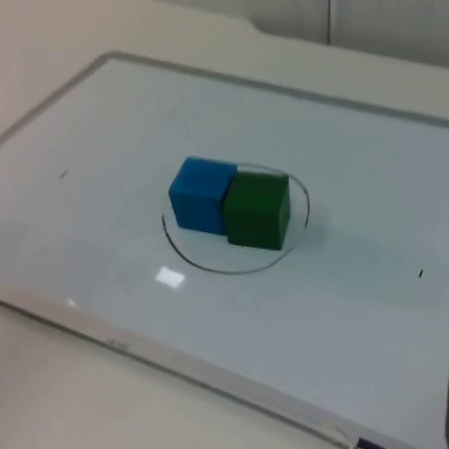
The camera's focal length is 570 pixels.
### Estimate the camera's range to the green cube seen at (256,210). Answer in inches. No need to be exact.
approximately 19 in

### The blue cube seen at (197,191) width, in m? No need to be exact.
approximately 0.05 m

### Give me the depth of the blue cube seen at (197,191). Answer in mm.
approximately 492 mm

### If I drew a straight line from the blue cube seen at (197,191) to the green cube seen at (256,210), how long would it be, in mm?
approximately 57 mm

